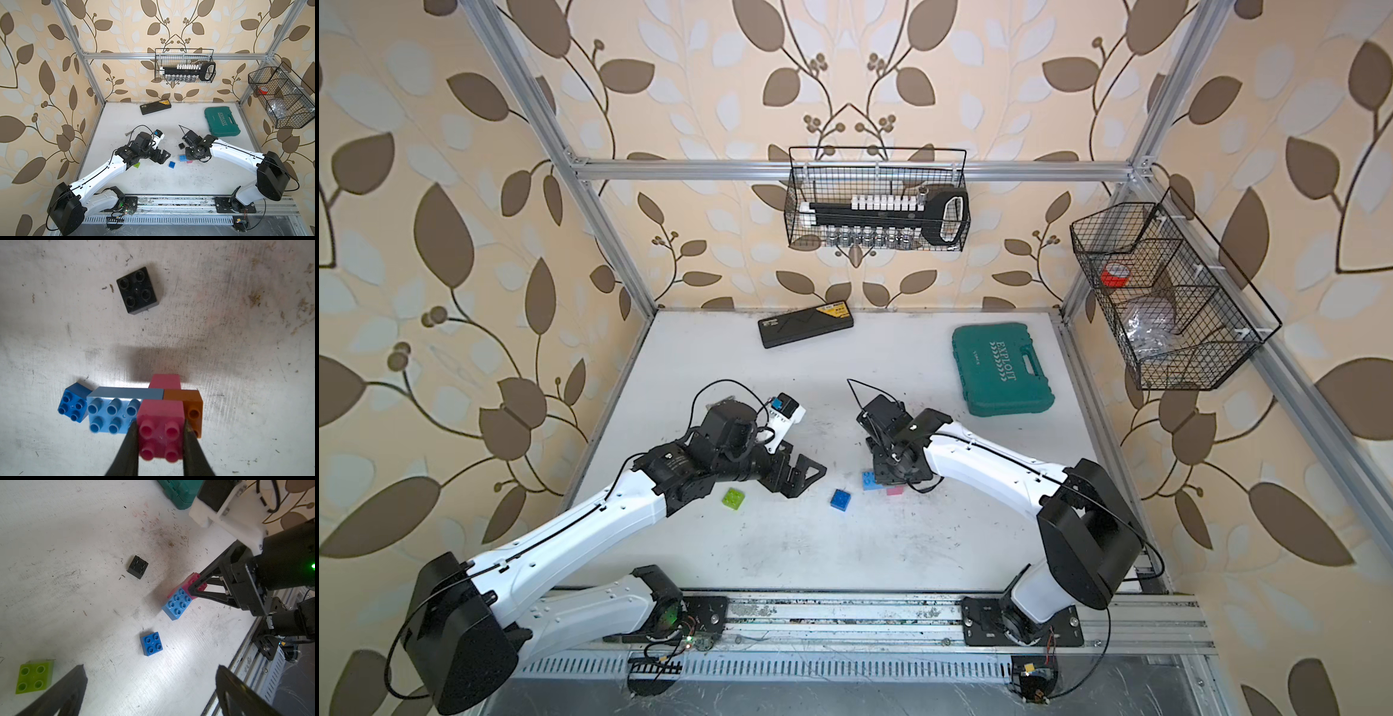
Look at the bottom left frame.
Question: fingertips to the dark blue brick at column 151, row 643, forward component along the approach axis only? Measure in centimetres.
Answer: 11.2 centimetres

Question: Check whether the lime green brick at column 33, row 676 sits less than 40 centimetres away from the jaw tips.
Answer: yep

